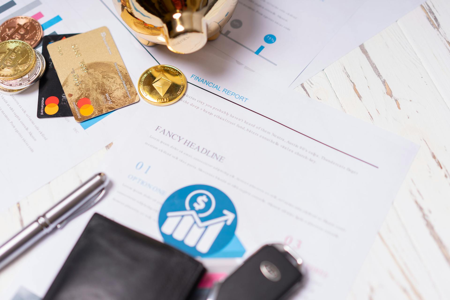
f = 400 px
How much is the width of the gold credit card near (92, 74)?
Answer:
5.5 centimetres
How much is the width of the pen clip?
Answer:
0.5 centimetres
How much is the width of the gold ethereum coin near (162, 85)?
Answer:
3.9 centimetres
